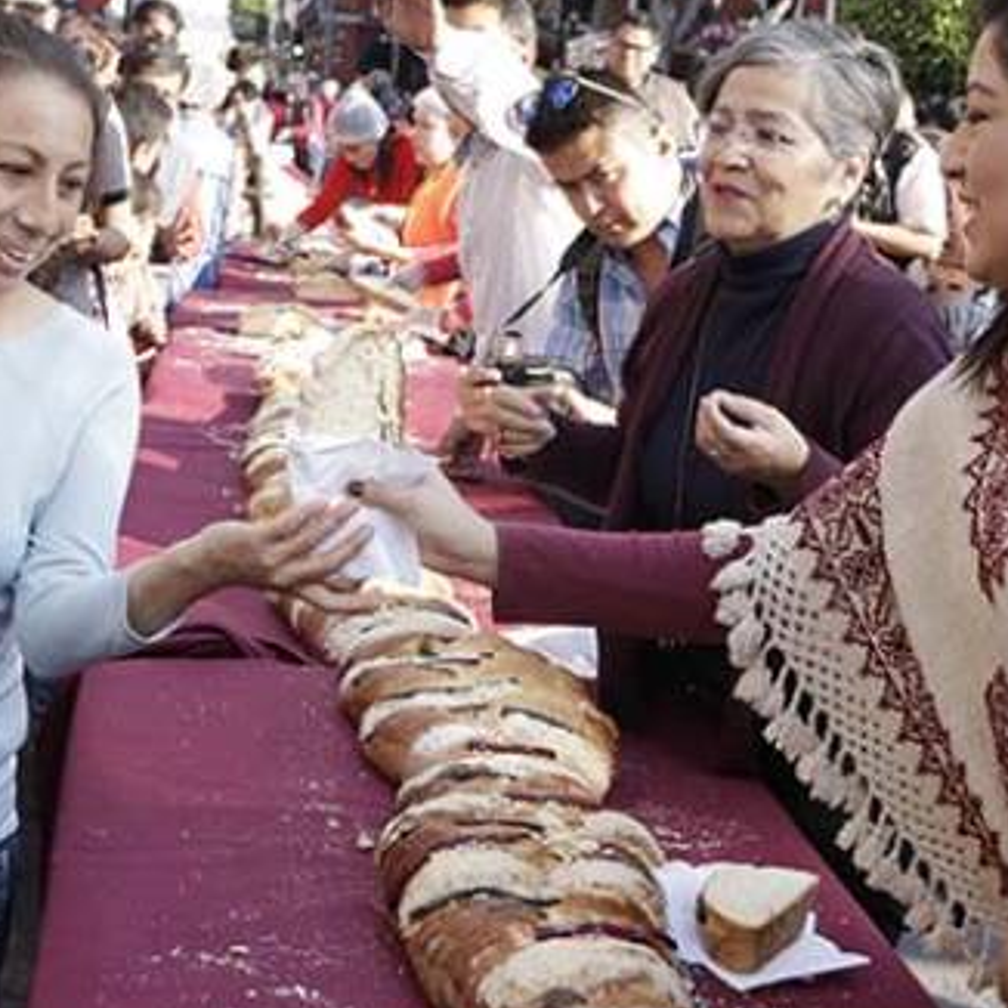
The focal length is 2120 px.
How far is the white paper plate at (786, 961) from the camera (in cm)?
249.0
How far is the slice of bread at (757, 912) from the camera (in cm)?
246.3
